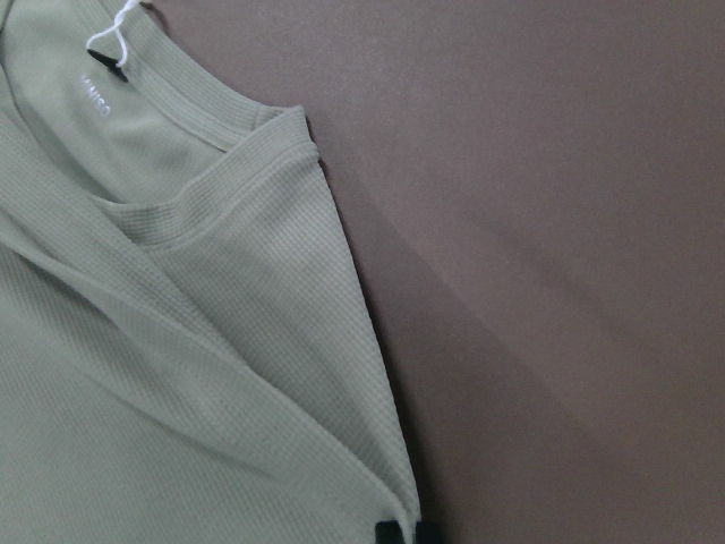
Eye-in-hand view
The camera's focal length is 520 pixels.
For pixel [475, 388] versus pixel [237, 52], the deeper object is pixel [237, 52].
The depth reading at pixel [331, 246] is 20.6 cm.
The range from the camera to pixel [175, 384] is 20.6 cm.
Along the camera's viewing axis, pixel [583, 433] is 18.0 cm out.
